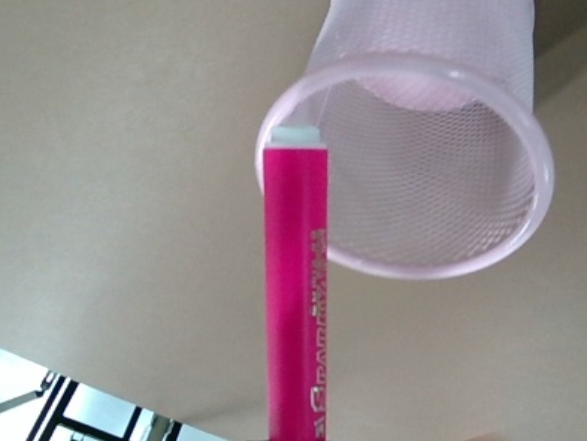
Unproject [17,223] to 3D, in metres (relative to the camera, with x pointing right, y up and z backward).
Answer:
(-0.200, -0.003, -0.433)

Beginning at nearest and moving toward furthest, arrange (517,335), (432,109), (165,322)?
(432,109)
(517,335)
(165,322)

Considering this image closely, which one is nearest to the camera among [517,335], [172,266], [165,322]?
[517,335]

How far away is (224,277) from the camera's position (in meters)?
0.426

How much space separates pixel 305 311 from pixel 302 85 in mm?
64

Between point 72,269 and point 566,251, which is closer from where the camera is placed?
point 566,251

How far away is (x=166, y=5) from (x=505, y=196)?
16.8cm

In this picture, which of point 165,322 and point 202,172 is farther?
point 165,322

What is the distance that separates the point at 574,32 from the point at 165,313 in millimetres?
377

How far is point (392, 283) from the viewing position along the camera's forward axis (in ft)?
1.252

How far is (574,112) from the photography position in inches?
9.97

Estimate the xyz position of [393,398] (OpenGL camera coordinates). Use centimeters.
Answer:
(9.3, -16.5, -52.4)

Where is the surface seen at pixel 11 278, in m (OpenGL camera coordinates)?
(-0.240, -0.050, -0.506)

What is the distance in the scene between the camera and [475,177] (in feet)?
0.698

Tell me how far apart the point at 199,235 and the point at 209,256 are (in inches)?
0.90

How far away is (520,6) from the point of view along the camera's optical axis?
196 mm

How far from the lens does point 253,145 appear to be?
317 millimetres

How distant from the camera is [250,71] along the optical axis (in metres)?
0.280

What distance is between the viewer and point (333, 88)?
0.216 m

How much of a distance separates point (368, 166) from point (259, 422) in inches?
19.75

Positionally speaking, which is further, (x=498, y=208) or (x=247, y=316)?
(x=247, y=316)

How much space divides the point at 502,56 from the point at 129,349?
1.604ft

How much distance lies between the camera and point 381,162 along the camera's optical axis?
8.75 inches
